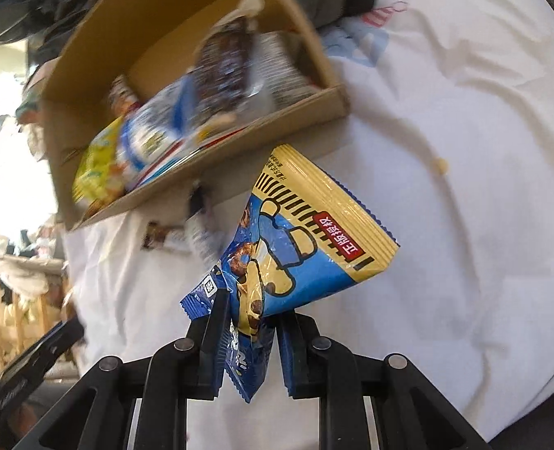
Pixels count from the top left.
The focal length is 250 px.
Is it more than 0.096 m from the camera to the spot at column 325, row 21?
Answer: yes
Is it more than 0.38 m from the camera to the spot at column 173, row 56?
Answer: no
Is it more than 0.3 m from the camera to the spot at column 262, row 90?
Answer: no
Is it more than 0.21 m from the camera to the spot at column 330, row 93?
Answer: no
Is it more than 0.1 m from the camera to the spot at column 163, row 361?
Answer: no
